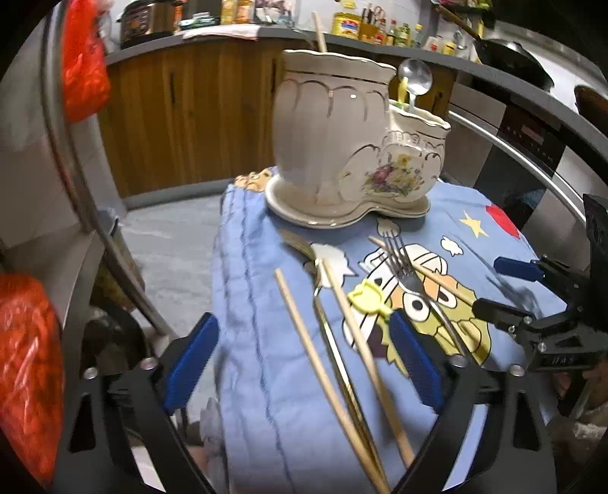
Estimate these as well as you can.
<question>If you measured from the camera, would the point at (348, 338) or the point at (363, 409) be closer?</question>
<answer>The point at (363, 409).</answer>
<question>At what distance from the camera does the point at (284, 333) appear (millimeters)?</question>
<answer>143 millimetres.</answer>
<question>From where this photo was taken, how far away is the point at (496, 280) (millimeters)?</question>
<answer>198 millimetres.</answer>
